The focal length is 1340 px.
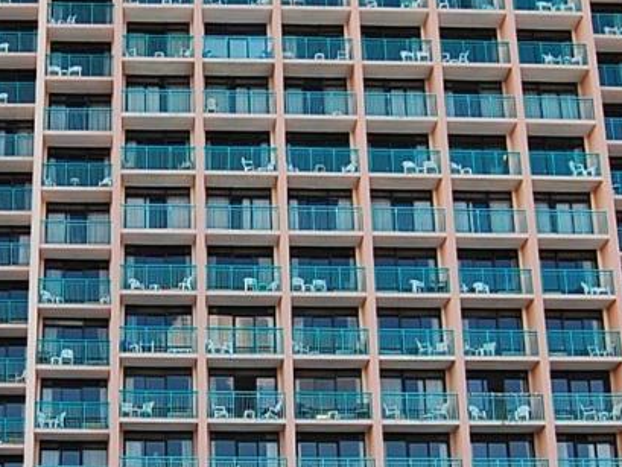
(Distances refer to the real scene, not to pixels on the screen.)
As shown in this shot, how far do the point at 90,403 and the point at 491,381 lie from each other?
16475mm

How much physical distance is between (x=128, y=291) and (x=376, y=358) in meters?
10.2

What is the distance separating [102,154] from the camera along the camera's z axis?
57830 millimetres

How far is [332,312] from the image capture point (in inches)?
2203

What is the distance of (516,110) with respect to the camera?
2303 inches

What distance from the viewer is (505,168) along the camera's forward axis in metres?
57.8

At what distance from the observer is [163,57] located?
5731cm

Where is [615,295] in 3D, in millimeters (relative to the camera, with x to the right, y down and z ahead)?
(12170, 2597, 56238)

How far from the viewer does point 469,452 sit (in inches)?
2073

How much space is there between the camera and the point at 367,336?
177 feet

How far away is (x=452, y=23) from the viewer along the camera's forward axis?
60.0 meters

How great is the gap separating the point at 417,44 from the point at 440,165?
581 cm

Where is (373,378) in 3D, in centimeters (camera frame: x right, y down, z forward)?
(245, 572, 5342)

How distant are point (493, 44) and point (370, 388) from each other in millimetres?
16584

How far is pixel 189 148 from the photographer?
5669 cm

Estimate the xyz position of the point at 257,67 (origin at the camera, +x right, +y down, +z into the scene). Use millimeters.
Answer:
(-2314, -7020, 57968)

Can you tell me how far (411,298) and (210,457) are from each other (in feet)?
34.4

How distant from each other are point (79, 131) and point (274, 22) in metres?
9.59
